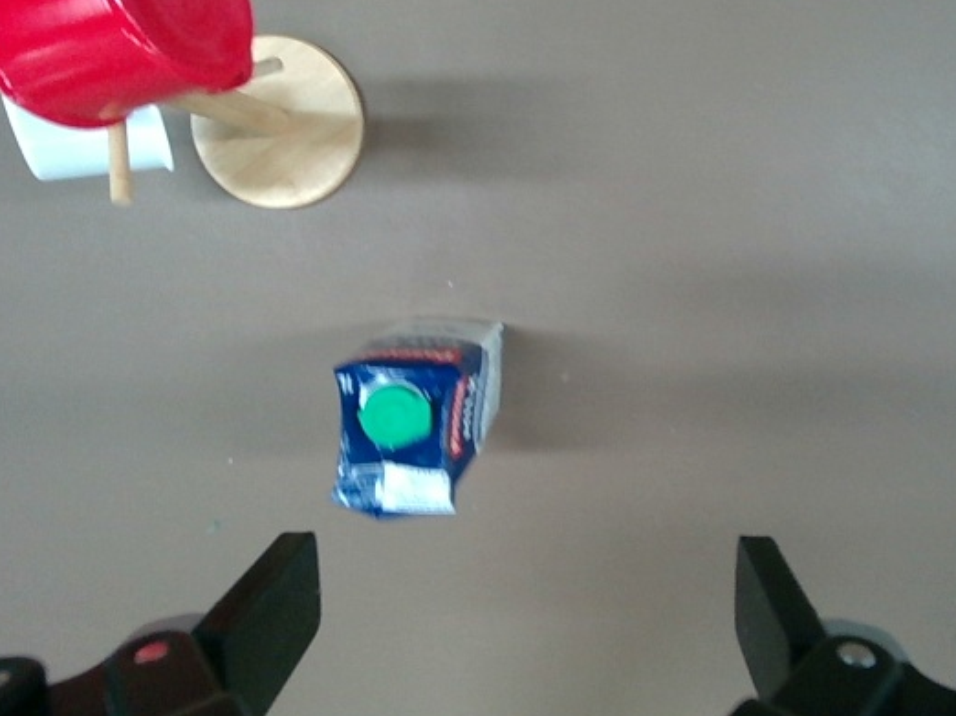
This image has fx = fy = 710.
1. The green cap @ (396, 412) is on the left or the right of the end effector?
Left, as far as I can tell.
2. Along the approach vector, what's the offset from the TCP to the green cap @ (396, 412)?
195mm along the approach axis.
